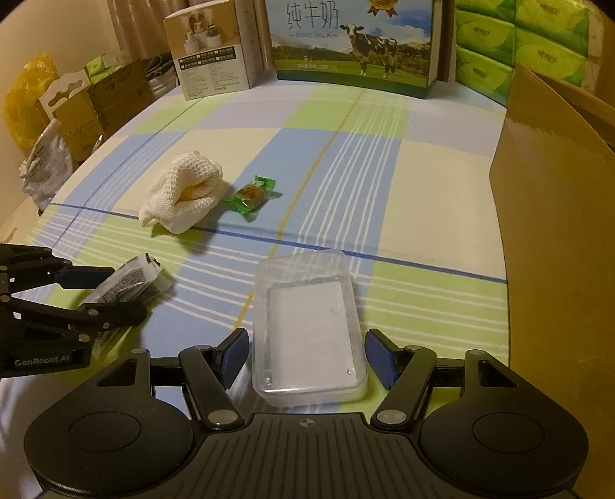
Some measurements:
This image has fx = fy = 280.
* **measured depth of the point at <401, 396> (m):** 0.07
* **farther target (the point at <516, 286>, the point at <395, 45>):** point at <395, 45>
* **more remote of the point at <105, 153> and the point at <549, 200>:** point at <105, 153>
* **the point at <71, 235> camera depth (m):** 0.27
